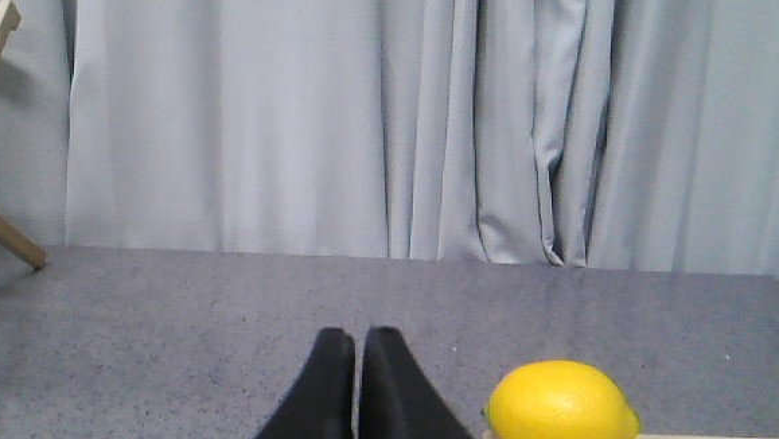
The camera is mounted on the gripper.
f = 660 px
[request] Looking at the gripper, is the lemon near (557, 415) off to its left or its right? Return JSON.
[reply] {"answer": "right"}
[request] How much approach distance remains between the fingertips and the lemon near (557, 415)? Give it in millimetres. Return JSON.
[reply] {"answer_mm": 225}
